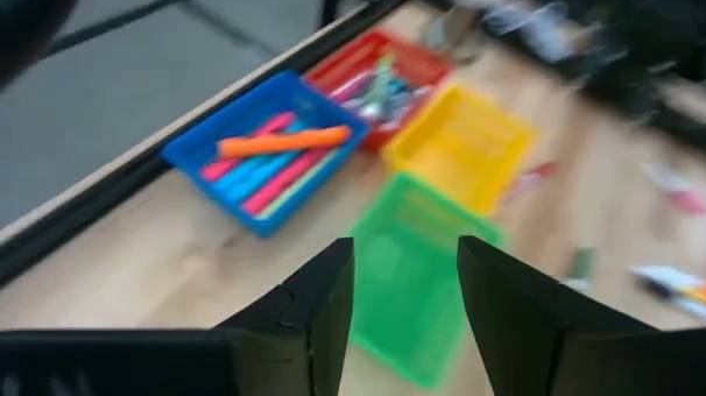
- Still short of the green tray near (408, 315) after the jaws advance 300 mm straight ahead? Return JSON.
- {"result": false}
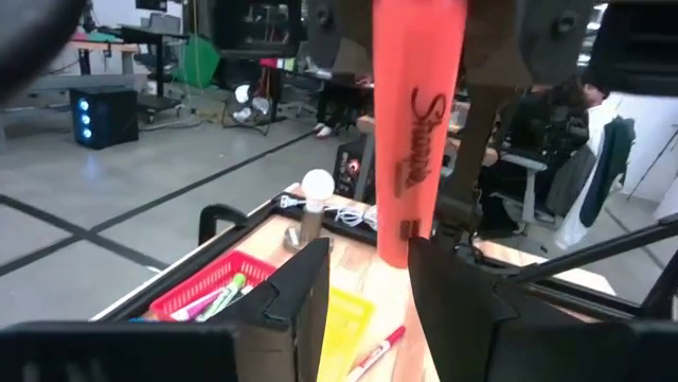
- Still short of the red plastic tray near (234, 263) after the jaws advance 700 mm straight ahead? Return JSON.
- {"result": false}
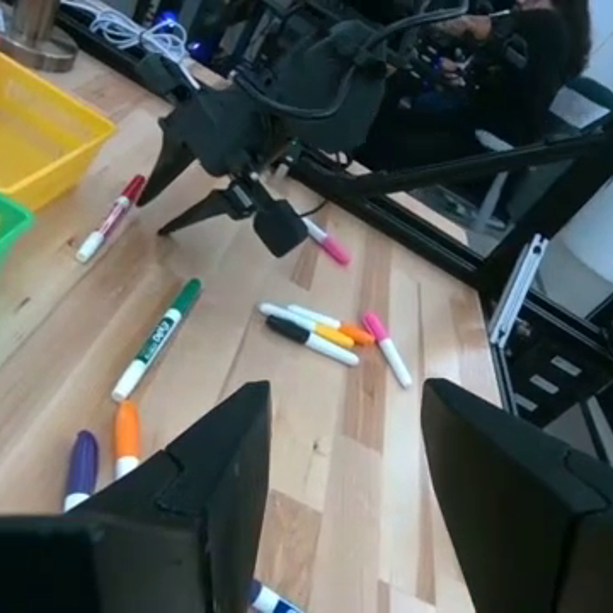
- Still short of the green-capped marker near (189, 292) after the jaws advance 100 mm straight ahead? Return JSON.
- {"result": true}
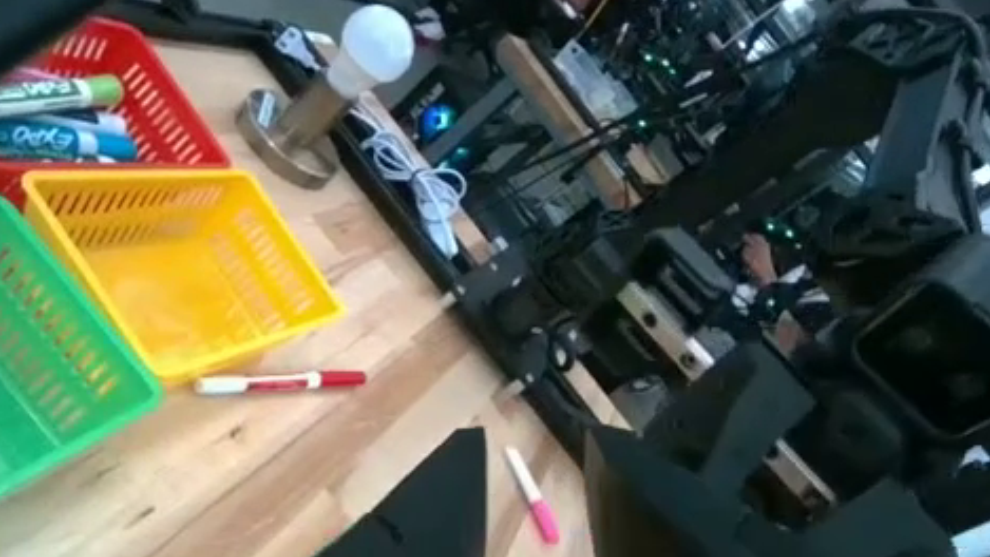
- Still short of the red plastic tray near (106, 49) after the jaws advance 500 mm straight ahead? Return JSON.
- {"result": false}
